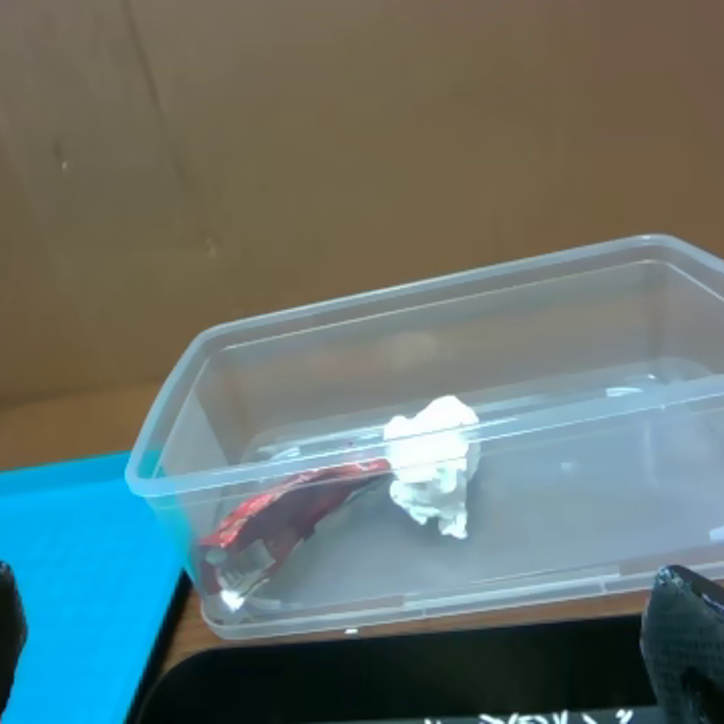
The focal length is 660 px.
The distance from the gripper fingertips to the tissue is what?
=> 18.7 centimeters
